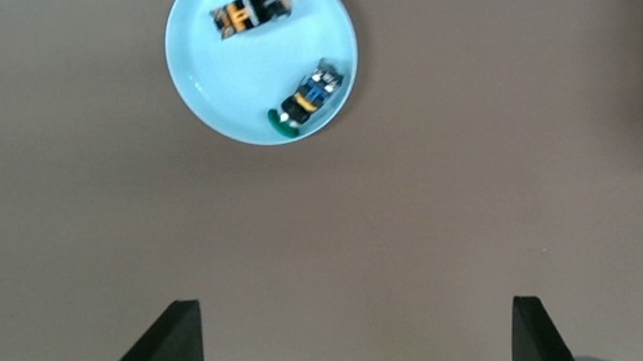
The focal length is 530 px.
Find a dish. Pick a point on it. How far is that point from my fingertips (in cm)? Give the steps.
Where the fingertips would meet: pixel (360, 308), depth ≈ 16.4 cm
Dish: pixel (213, 83), depth ≈ 53.4 cm
Forward = object depth - fingertip depth = 53.4 - 16.4 = 37.0 cm
Right of the fingertips ≈ -17.3 cm
Down from the fingertips ≈ -8.8 cm
Total distance = √(forward² + right² + down²) = √(37.0² + (-17.3)² + (-8.8)²) = 41.8 cm
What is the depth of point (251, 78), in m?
0.53
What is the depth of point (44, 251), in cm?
60.2
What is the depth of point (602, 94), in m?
0.53
